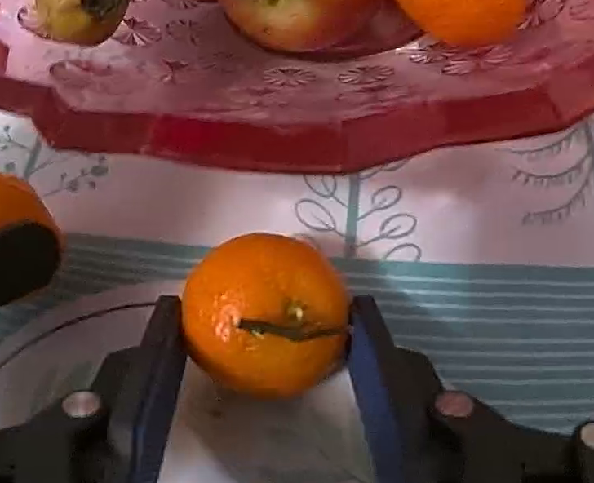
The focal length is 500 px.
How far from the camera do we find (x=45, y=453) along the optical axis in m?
0.066

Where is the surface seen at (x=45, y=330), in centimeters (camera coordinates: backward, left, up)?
(-14.7, 8.1, -3.1)

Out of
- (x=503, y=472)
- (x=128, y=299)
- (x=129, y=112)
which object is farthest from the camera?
(x=128, y=299)

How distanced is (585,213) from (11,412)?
191 millimetres

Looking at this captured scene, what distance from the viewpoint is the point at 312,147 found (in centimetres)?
7.5

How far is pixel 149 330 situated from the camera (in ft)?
0.343

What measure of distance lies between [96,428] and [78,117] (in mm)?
57

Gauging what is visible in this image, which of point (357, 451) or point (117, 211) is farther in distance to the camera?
point (117, 211)

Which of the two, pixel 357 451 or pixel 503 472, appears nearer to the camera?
pixel 503 472

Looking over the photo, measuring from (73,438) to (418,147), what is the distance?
72 mm

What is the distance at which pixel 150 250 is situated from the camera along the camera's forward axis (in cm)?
15.4

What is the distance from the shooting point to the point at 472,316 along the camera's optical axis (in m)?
0.129

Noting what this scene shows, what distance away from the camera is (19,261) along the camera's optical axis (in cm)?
11.3

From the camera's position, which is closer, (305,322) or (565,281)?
(305,322)

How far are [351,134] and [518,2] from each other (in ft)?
0.283

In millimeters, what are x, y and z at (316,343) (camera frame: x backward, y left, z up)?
(-106, -4, -22)

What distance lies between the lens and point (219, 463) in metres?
0.124

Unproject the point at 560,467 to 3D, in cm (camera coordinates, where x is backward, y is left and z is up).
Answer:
(-6.9, -4.4, -3.9)

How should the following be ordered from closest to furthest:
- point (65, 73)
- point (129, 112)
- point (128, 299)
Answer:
point (129, 112) → point (65, 73) → point (128, 299)

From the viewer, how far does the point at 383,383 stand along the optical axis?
0.090m

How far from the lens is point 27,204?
125mm

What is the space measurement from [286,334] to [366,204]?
5.9 centimetres

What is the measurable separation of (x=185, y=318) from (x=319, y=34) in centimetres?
9.6
